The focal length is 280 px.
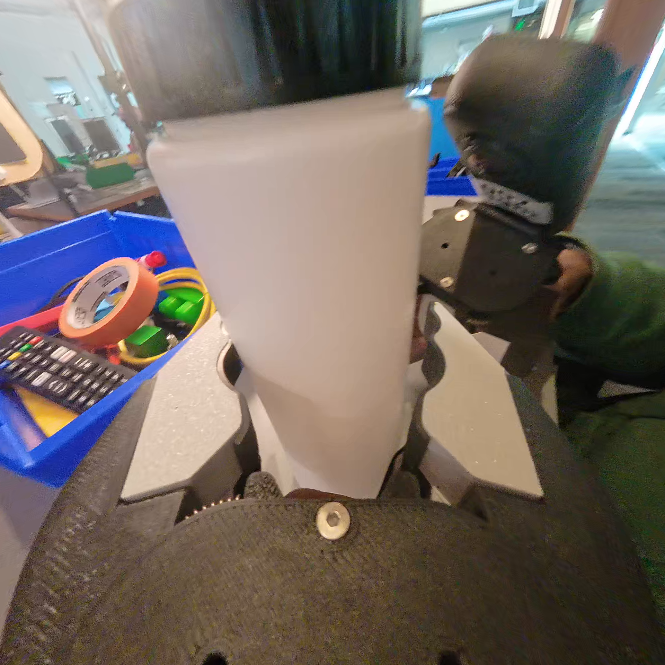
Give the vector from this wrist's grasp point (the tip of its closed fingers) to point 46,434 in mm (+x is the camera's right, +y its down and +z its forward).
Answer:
(-212, 92, 54)

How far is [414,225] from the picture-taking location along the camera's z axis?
2.63 inches

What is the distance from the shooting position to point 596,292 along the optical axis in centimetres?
19.8

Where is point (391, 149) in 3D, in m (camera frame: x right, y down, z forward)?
(0.011, -0.034, 0.052)

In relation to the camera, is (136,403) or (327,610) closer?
(327,610)

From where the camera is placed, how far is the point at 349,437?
4.20 inches

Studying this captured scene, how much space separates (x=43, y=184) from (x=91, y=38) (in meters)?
1.50

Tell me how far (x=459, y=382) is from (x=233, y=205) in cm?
7.6

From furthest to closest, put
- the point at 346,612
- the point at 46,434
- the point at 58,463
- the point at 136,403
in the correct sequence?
the point at 46,434 → the point at 58,463 → the point at 136,403 → the point at 346,612

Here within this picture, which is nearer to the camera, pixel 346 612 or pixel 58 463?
pixel 346 612

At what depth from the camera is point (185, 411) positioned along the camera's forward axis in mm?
76

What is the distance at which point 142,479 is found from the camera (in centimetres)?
6.0

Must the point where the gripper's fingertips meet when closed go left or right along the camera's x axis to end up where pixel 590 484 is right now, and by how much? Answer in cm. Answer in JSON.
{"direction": "right", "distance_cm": 5.4}

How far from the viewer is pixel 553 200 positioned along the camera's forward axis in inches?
4.27

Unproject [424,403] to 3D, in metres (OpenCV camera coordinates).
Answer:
(0.026, 0.020, 0.078)

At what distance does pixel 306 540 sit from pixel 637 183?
4421mm

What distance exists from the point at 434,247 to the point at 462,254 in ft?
0.05

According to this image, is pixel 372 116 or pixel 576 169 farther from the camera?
pixel 576 169

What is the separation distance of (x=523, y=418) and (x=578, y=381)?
388 millimetres

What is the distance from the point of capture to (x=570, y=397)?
361 millimetres

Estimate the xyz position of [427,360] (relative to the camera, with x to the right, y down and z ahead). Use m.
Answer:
(0.036, 0.010, 0.106)

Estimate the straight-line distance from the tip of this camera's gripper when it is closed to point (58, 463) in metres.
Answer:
0.19

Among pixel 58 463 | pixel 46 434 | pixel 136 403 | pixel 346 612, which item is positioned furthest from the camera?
pixel 46 434

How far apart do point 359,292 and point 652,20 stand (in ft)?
5.77

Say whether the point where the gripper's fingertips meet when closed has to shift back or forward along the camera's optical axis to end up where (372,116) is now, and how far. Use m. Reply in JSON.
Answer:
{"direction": "back", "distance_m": 0.104}

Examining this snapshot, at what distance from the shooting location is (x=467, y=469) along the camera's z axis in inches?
2.43

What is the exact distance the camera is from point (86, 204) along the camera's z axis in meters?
1.45
